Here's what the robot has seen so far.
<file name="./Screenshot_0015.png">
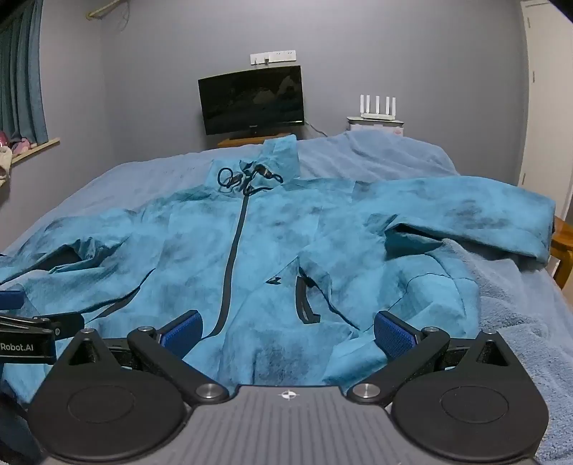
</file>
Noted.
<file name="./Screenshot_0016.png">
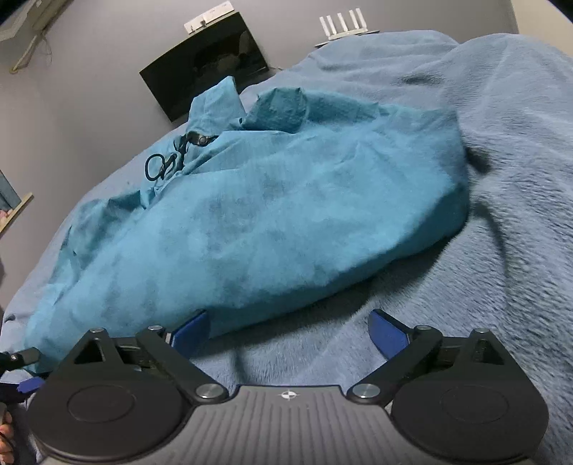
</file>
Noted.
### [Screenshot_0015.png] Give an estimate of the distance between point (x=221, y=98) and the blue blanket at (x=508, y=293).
Close to 204 cm.

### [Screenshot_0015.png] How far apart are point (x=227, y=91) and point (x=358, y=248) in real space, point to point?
Looks like 178 cm.

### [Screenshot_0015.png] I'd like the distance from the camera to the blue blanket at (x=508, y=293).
The blue blanket at (x=508, y=293) sits about 22 cm away.

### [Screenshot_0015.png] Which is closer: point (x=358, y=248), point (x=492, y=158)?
Point (x=358, y=248) is the nearer one.

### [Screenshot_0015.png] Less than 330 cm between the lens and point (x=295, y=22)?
yes

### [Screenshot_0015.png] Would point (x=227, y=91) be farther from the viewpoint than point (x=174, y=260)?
yes

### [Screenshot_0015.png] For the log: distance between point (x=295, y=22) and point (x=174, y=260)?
Roughly 202 cm.

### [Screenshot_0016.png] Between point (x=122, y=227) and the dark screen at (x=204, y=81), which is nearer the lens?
The nearer one is point (x=122, y=227).

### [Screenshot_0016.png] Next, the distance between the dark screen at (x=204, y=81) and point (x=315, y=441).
Around 186 cm, point to point.

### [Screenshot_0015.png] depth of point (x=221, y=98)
It's about 171 cm away.

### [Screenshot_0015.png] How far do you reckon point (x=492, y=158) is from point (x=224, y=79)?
Best guess: 234 cm.

